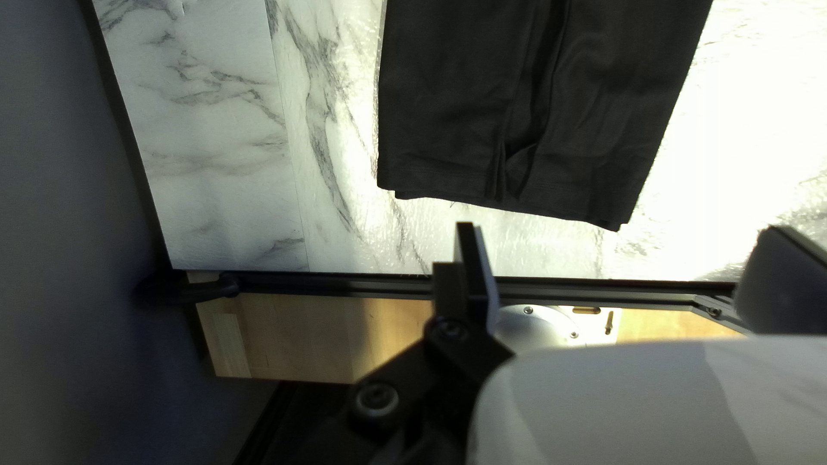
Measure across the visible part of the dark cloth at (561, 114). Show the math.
Physical span: about 23.7 cm
Endpoints: (378, 113), (669, 115)
Span in the image = sqrt((669 - 378)^2 + (115 - 113)^2) = 291 px
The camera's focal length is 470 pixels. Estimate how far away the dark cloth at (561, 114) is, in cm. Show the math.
Distance = focal length * physical span / span in the image = 470 * 23.7 / 291 = 38.3 cm
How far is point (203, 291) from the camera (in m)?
0.490
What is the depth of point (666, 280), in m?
0.456
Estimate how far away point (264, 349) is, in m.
0.572
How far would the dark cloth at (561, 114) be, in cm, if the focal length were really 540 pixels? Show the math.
Distance = focal length * physical span / span in the image = 540 * 23.7 / 291 = 44.0 cm
